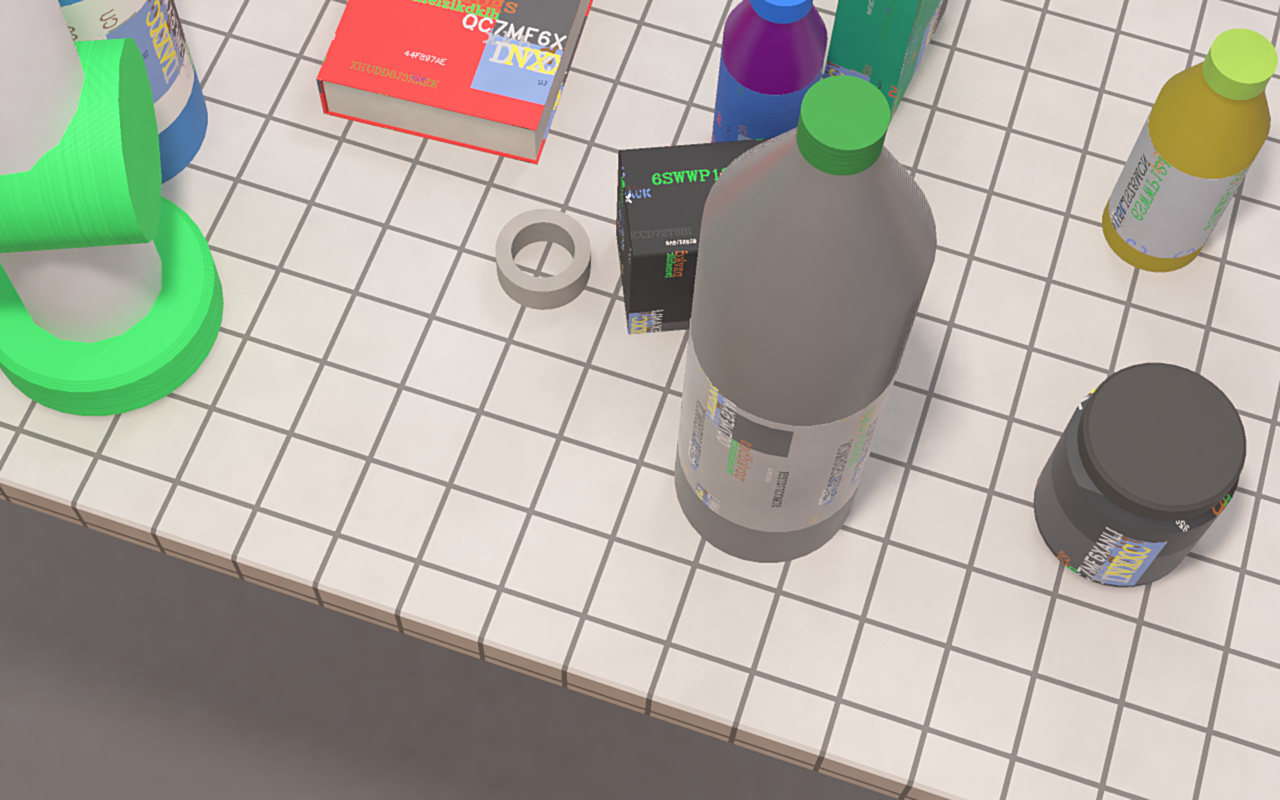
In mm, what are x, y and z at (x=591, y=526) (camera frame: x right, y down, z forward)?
(-23, 60, 901)

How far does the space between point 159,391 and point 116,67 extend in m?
0.19

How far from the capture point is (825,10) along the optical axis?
1.04 metres

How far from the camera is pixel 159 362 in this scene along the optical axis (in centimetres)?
89.6

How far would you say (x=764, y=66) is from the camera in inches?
35.27

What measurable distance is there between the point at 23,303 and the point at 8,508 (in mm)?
1012

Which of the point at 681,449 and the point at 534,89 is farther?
the point at 534,89

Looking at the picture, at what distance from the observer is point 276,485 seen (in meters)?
0.91

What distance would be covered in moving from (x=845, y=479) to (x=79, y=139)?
352 millimetres

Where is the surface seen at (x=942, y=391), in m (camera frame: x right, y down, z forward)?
(0.150, -0.004, 0.937)

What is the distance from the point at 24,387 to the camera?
0.91 metres

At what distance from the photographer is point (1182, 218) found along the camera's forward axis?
0.92 meters

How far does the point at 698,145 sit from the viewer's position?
902 millimetres

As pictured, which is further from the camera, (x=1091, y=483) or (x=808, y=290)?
(x=1091, y=483)

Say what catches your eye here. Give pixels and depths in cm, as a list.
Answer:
- jar (1139,474): 81.7 cm

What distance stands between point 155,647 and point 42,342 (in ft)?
3.05

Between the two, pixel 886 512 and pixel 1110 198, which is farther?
pixel 1110 198

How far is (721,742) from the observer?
1.75m
